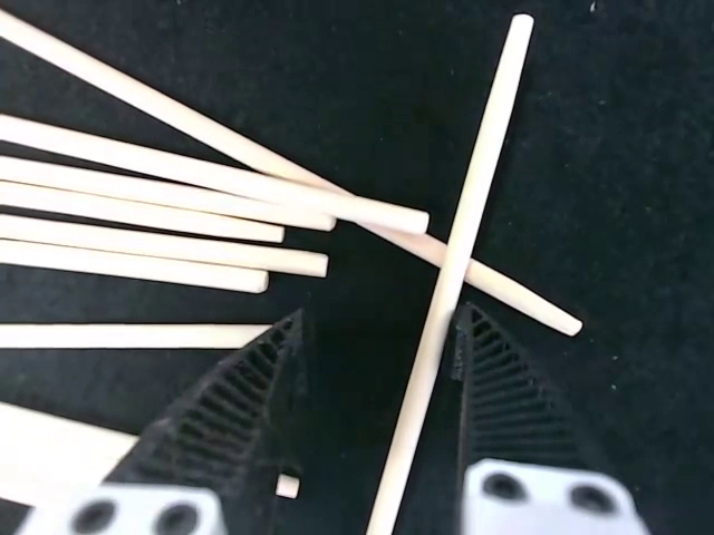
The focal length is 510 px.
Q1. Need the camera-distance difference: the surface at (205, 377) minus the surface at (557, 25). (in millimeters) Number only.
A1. -22

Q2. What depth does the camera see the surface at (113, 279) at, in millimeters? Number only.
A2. 127

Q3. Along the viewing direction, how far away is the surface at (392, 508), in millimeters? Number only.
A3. 126

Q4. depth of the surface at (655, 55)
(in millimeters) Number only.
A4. 123

